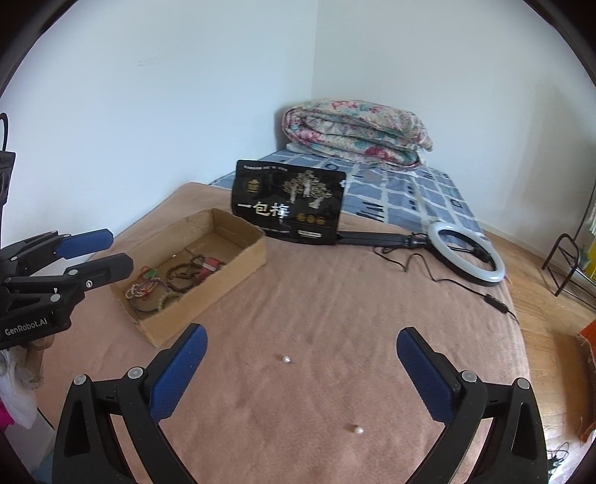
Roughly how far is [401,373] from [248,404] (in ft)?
0.654

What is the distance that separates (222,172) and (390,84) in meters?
1.186

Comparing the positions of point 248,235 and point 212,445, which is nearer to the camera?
point 212,445

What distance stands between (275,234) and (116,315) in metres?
0.356

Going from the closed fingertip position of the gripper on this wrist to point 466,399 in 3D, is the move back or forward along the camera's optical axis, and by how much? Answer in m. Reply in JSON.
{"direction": "back", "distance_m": 0.081}

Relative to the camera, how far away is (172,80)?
0.426 m

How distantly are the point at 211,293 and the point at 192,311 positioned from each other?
40 millimetres

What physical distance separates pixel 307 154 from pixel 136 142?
0.838 meters

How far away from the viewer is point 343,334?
1.015ft

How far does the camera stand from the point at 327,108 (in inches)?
35.48

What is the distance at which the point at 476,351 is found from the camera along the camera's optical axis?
272 mm

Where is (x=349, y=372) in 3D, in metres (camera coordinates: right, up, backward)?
(0.065, -0.145, -0.263)

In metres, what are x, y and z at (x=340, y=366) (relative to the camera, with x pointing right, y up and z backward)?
(0.053, -0.139, -0.270)

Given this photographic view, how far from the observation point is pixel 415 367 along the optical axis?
8.1cm

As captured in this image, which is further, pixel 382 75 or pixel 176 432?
pixel 382 75

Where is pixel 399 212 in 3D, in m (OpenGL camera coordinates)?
(0.308, 0.140, -0.643)

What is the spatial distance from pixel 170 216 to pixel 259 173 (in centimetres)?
27.8

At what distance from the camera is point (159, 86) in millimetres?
399

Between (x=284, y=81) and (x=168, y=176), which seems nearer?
(x=168, y=176)

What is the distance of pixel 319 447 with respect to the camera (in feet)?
0.612

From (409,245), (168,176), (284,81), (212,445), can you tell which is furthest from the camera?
(284,81)

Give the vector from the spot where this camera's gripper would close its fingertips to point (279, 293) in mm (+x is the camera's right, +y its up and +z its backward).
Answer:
(-32, -19, -233)

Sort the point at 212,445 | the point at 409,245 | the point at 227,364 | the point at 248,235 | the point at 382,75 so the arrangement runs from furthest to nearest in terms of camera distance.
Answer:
the point at 382,75 → the point at 409,245 → the point at 248,235 → the point at 227,364 → the point at 212,445

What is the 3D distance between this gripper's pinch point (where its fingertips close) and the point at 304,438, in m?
0.174

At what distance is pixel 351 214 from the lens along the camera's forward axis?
0.580m

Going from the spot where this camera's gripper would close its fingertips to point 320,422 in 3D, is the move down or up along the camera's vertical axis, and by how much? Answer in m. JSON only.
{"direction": "down", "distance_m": 0.149}

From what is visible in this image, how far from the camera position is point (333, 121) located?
37.51 inches
